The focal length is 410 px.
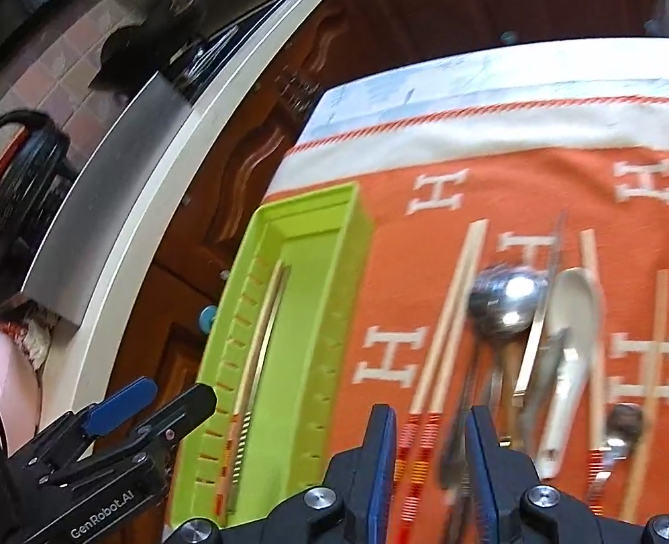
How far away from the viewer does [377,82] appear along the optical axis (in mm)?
520

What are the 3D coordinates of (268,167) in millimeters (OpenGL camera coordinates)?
(-114, 171, -662)

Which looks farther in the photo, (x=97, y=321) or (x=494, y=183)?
(x=97, y=321)

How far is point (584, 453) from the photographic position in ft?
0.594

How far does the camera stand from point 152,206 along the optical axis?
463mm

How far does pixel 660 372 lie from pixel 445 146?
27.2 cm

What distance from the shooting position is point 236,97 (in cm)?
57.4

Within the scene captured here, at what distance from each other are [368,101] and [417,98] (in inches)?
3.06

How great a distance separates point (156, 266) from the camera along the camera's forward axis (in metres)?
0.486

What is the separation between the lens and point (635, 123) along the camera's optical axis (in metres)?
0.267

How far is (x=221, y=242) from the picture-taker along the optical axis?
0.581 metres

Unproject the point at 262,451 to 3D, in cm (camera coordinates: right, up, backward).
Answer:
(-6.3, -14.0, -30.5)

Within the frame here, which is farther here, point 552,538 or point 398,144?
point 398,144

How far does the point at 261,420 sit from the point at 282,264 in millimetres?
149

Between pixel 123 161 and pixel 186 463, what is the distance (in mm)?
387

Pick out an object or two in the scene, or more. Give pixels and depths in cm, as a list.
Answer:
- spoon handle (455, 495): 21.1 cm

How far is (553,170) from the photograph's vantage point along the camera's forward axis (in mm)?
288

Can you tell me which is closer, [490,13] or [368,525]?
[368,525]
